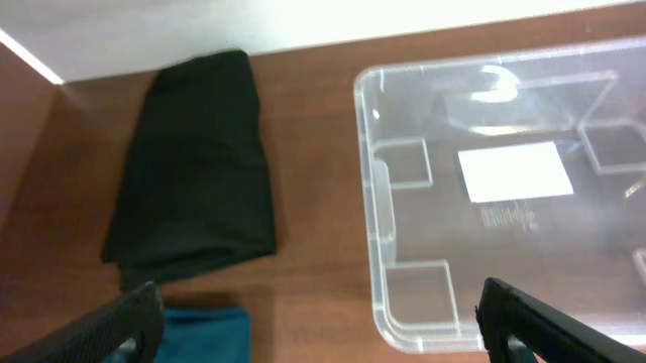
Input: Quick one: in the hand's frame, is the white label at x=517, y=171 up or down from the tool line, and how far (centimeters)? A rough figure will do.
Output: The up/down move of the end effector in its own frame that lines it up with the white label at x=517, y=171 is 10 cm down.
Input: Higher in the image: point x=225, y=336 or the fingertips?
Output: In the image, the fingertips appear higher than point x=225, y=336.
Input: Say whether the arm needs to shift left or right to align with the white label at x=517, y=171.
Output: That's right.
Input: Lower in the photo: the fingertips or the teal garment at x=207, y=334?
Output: In the photo, the teal garment at x=207, y=334 appears lower than the fingertips.
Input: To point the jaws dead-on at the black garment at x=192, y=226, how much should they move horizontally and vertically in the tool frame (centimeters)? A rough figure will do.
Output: Shift 16 cm to the left and 16 cm down.
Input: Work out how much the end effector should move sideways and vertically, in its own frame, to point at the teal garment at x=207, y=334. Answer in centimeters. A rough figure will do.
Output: The in-plane displacement from the gripper axis to the teal garment at x=207, y=334 amounts to 12 cm to the left and 23 cm down.
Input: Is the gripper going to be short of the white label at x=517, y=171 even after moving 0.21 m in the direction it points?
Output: Yes
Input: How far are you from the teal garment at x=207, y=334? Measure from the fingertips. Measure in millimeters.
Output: approx 311 mm
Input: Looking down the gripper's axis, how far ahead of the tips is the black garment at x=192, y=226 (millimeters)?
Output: That'd be 269 mm.
